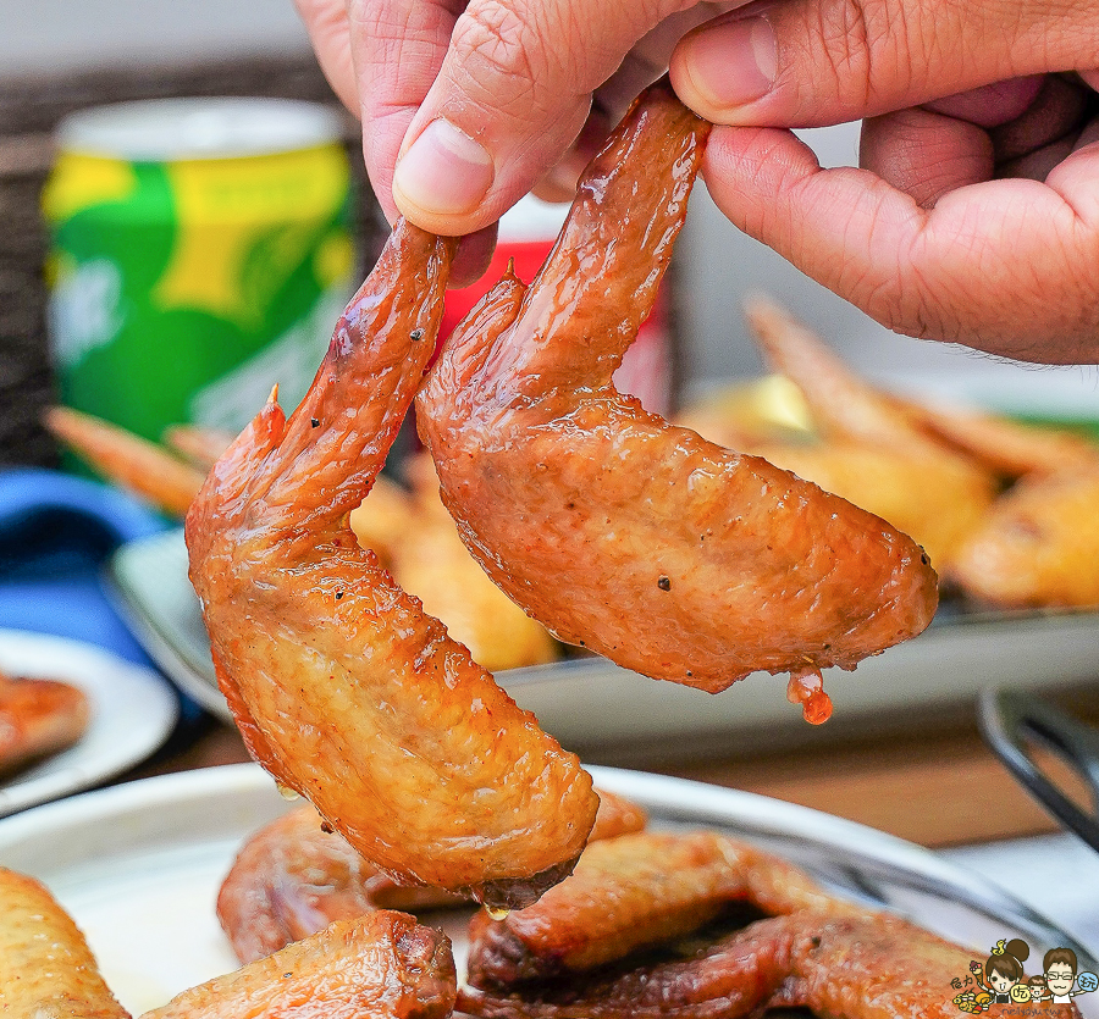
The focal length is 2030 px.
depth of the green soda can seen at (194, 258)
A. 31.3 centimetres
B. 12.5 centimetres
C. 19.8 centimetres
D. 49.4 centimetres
D.
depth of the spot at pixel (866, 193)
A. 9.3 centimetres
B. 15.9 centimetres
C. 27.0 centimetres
C.
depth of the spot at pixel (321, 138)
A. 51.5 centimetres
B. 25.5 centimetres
A.
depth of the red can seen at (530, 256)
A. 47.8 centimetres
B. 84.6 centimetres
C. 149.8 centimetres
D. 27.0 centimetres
A.
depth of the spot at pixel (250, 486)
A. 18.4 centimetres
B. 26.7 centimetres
B.
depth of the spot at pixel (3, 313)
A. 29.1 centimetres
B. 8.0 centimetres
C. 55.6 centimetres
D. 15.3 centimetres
C.
